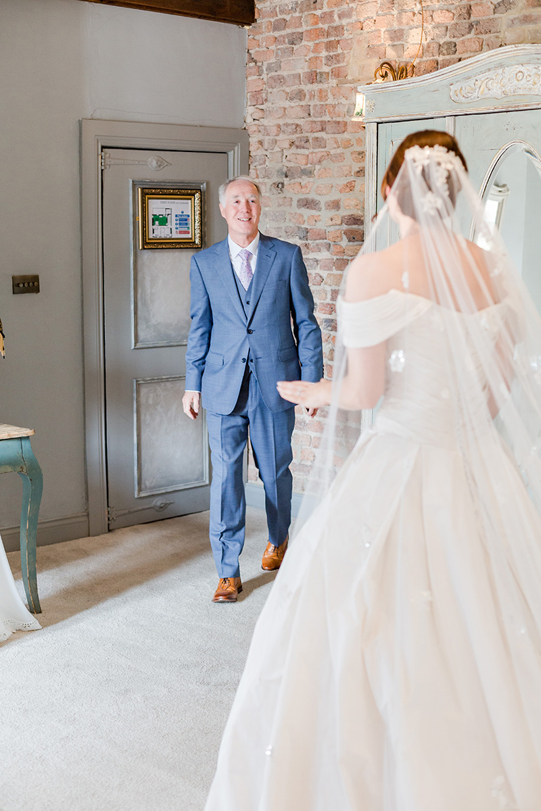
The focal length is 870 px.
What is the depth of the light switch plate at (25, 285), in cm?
427.0
